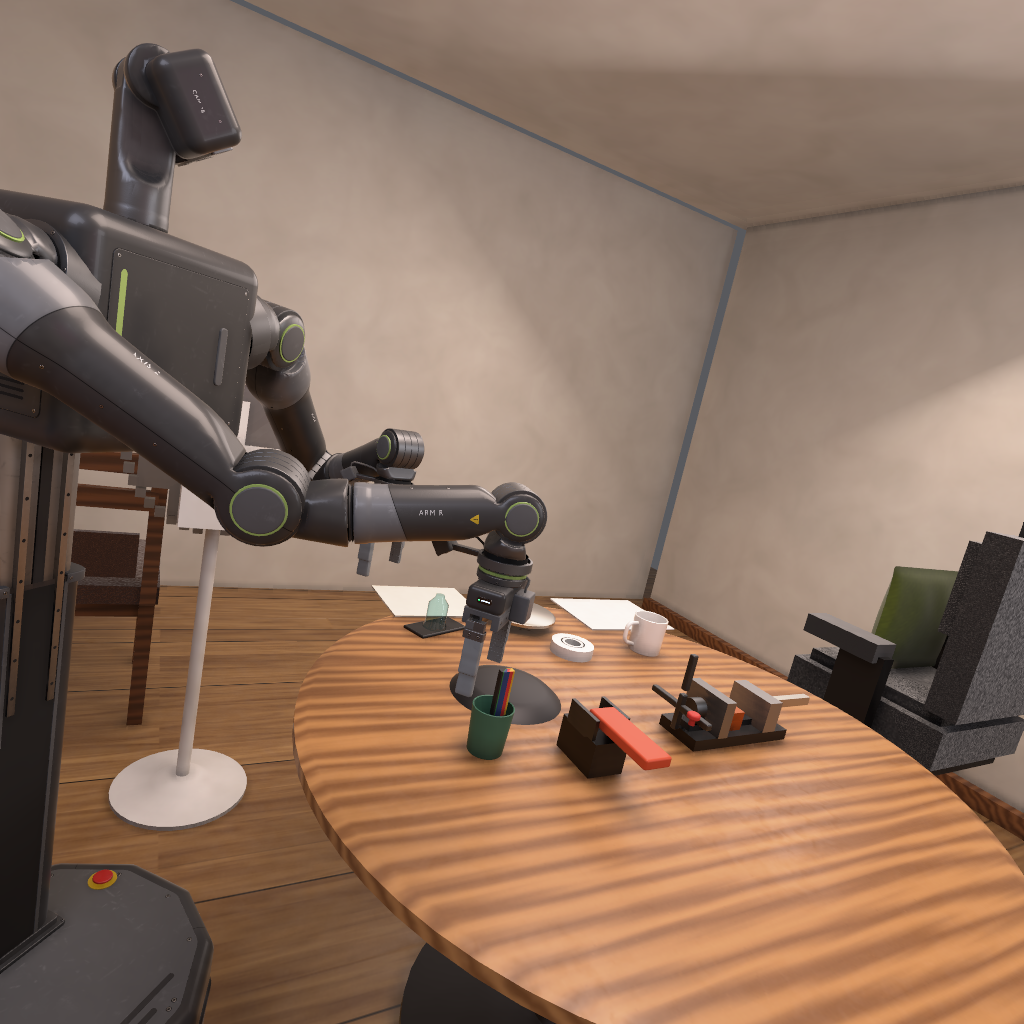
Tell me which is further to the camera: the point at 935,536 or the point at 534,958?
the point at 935,536

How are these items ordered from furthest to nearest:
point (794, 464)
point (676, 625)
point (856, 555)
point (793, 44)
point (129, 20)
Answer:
point (676, 625) → point (794, 464) → point (856, 555) → point (129, 20) → point (793, 44)

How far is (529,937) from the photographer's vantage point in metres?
0.704

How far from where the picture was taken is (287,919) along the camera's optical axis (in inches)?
59.81

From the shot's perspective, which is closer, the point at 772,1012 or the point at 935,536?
the point at 772,1012

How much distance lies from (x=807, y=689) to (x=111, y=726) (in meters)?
2.319

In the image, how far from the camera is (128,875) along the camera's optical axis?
4.073 feet

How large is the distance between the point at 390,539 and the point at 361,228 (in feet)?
9.787

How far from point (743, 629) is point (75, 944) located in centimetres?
359.1

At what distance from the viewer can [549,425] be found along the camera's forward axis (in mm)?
4079

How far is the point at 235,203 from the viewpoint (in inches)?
116.92

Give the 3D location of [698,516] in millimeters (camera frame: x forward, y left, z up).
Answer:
(4344, -1272, -31)

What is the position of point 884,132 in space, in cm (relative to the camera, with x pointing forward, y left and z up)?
(266.0, -155.5, 158.4)

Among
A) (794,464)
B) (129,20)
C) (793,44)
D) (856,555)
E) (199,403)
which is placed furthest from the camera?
(794,464)

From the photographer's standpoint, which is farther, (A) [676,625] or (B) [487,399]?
(A) [676,625]

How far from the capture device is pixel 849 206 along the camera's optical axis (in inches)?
137.94

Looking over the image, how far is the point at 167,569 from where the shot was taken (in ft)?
10.649

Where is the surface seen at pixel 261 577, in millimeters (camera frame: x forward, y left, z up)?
(3478, 1368, -358)

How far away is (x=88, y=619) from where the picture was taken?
9.005ft

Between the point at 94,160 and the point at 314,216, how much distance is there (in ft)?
2.982

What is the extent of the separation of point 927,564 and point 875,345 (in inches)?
46.49

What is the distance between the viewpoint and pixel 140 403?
0.623 m

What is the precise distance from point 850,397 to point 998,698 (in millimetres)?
2032
